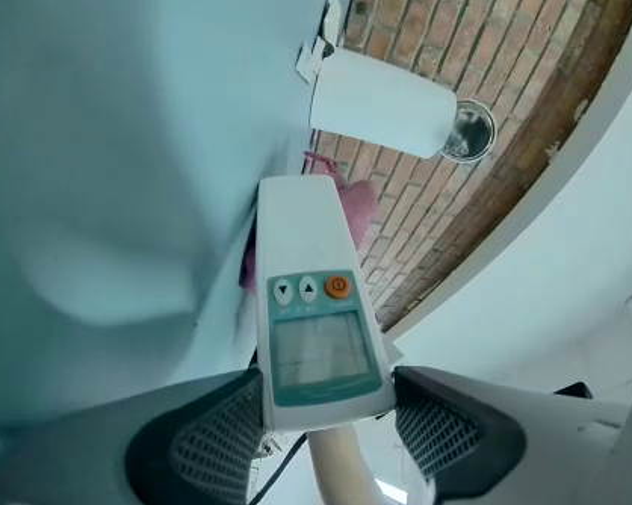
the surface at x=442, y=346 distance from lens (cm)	121.7
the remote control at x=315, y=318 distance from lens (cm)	9.9
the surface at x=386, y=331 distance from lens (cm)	140.7
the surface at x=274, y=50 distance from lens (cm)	11.7
